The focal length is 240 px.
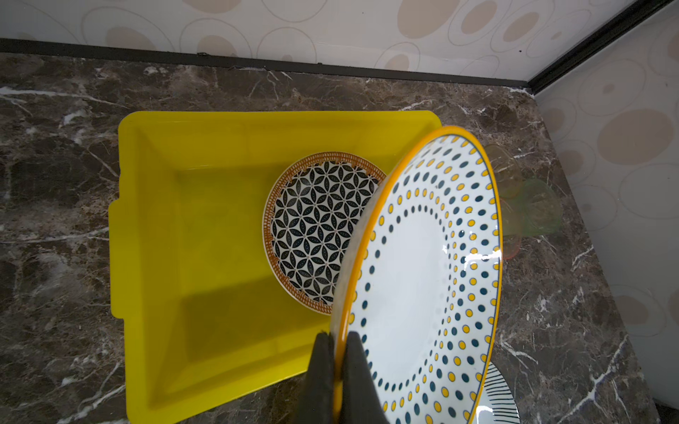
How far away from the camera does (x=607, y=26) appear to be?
500 millimetres

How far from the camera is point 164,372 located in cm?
20.4

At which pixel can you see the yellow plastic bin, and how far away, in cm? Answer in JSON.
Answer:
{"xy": [220, 257], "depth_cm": 29.2}

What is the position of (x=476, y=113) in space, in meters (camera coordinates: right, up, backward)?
(0.298, 0.196, -0.507)

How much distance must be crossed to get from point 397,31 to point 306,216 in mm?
355

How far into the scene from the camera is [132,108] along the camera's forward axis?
12.15 inches

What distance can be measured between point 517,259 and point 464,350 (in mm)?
353

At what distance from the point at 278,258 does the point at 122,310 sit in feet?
0.464

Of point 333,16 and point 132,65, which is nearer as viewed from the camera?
point 132,65

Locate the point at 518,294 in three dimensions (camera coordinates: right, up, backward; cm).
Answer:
(32.6, -13.7, -42.5)

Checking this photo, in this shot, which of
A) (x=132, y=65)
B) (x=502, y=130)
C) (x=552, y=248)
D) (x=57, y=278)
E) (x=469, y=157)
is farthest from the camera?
(x=502, y=130)

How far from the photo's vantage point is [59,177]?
269mm

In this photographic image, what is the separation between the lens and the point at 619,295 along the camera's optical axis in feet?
1.771

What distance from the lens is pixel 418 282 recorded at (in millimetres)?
164

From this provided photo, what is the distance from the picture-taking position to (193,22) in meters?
0.336

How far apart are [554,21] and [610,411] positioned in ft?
2.260

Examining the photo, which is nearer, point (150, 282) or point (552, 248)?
point (150, 282)

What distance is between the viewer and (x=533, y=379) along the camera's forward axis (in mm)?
391

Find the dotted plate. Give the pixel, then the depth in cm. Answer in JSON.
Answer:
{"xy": [423, 274], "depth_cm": 16.7}

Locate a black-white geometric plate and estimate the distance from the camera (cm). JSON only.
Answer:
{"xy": [315, 235], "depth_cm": 31.5}
